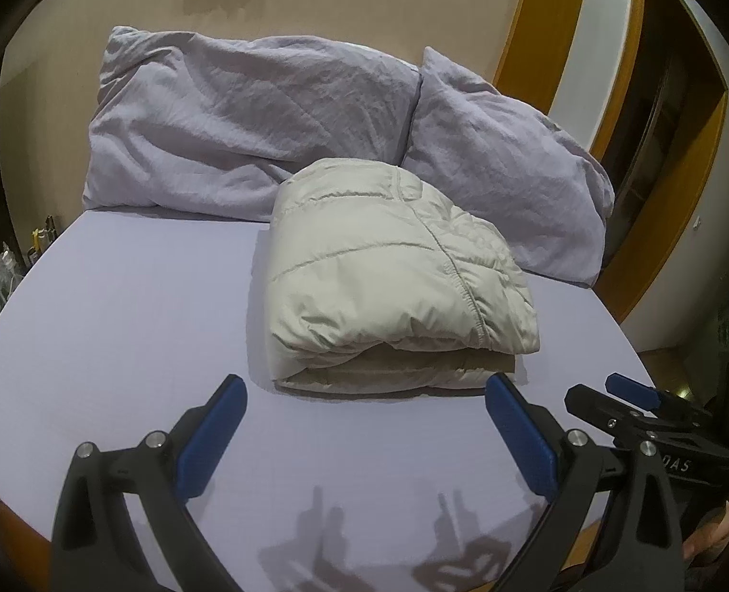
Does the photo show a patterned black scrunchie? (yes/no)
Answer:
no
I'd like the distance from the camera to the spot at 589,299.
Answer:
21.4in
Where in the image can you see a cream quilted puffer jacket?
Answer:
392,282
